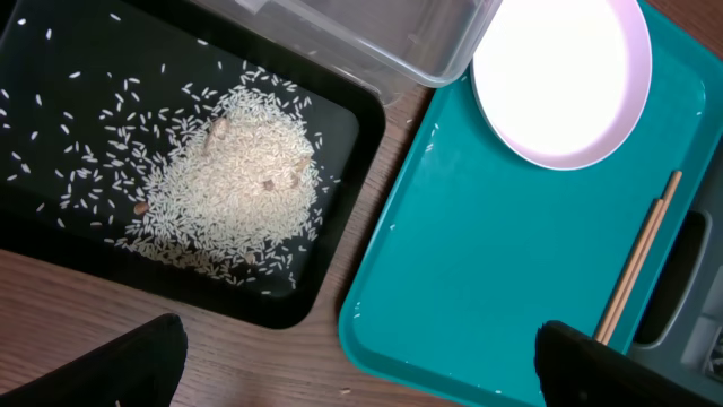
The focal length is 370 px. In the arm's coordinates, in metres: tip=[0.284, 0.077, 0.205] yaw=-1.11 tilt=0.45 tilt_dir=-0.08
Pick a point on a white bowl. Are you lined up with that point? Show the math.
White bowl: at (563, 60)
Spot straight below the gripper: (298, 227)
Offset right in the picture ≈ 0.246 m
Offset up in the picture ≈ 0.154 m
Picture right, in the arm's axes = (cos(yaw), sin(yaw)) = (cos(-1.11), sin(-1.11)) = (0.445, -0.896)
Picture up, in the arm's axes = (-sin(yaw), cos(yaw)) = (0.896, 0.445)
Move = offset right × picture right + offset up × picture up = 0.246 × (0.445, -0.896) + 0.154 × (0.896, 0.445) = (0.247, -0.152) m
New position = tip + move = (0.284, 0.077) + (0.247, -0.152) = (0.531, -0.075) m
Length of the move = √(0.247² + (-0.152)²) = 0.290 m
Lined up (within 0.02 m)? 0.290 ≥ 0.02, so no
